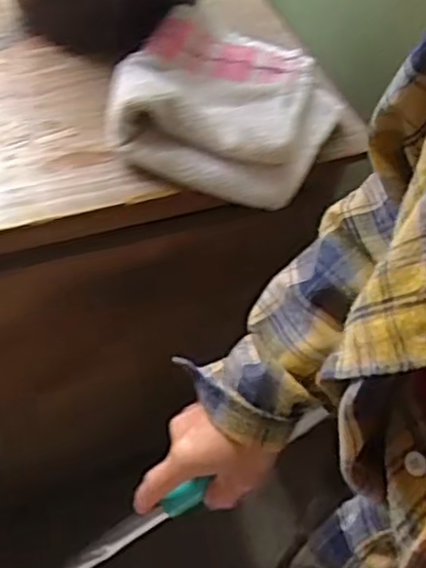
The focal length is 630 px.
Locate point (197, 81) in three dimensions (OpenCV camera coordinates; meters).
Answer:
(-0.014, -0.189, 0.570)

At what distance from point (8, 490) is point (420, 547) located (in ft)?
3.79

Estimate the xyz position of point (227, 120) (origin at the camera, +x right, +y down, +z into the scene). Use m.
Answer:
(0.012, -0.139, 0.527)

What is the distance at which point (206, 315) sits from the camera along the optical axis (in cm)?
79.2

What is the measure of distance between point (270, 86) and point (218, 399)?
0.927ft

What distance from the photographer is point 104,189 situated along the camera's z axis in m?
0.53

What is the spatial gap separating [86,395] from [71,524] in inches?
25.50

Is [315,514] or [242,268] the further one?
[242,268]

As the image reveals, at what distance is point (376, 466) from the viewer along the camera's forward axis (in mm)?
395

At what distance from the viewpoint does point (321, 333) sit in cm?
45.5

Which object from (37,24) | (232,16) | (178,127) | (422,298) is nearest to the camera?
(422,298)

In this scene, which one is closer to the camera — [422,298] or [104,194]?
[422,298]

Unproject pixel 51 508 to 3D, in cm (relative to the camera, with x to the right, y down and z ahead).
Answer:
(-33.6, 44.5, 136.5)

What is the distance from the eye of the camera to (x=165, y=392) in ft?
2.90

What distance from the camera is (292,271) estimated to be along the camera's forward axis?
49.4 centimetres

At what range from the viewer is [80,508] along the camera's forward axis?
1.39 metres

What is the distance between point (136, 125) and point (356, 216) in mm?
197

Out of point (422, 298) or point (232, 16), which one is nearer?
point (422, 298)

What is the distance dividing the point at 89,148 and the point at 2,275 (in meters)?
0.14

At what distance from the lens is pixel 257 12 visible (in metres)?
0.71

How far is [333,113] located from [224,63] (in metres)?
0.11

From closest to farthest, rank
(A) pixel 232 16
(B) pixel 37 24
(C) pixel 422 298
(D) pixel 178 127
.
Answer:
(C) pixel 422 298, (D) pixel 178 127, (B) pixel 37 24, (A) pixel 232 16

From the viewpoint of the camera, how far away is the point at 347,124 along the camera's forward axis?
0.61 m
